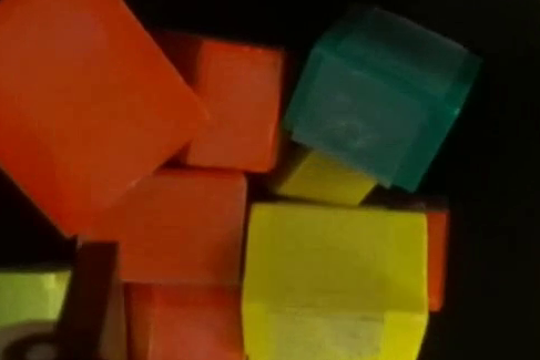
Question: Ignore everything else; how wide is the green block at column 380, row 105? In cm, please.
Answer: 3.5 cm.

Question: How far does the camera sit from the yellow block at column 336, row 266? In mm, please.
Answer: 186 mm.

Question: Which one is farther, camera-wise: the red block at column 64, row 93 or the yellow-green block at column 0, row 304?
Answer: The yellow-green block.

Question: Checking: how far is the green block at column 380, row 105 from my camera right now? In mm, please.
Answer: 181 mm.

